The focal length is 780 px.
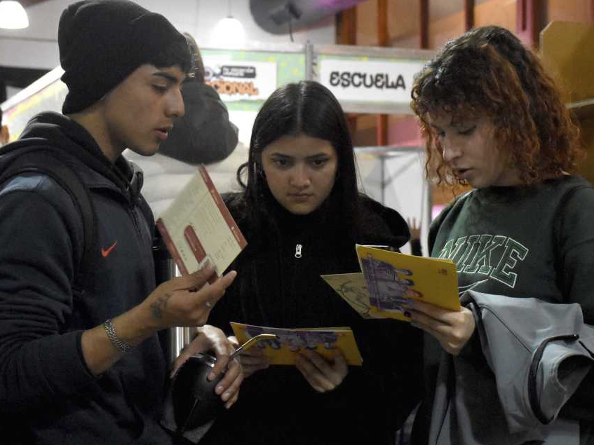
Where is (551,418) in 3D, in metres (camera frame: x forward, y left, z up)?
(1.42, -0.46, -0.35)

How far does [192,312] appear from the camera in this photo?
127 centimetres

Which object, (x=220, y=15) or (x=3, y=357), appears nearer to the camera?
(x=3, y=357)

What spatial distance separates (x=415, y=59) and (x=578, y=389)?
15.4 feet

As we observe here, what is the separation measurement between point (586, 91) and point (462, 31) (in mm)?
6176

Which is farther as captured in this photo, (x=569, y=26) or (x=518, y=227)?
(x=569, y=26)

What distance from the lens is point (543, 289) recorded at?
5.16 ft

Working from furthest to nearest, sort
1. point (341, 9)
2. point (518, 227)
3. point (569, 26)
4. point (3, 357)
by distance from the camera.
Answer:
1. point (341, 9)
2. point (569, 26)
3. point (518, 227)
4. point (3, 357)

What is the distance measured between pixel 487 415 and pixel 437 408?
0.13 metres

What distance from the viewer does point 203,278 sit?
1.29m

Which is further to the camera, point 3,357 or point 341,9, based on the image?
point 341,9

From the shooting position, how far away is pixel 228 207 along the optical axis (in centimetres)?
214

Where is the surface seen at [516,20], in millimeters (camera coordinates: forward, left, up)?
(7950, -2239, 2061)

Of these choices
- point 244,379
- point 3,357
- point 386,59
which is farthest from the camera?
point 386,59

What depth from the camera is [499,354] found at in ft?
4.89

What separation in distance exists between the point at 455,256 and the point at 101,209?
0.81 metres

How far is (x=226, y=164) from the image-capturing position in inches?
135

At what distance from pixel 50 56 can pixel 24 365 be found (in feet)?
32.2

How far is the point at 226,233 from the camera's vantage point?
1.28 m

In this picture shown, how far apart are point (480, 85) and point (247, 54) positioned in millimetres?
3740

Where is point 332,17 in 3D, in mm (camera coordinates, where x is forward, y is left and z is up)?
(11558, -521, 3054)

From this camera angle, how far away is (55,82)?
370 cm

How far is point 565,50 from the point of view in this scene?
2.70 meters
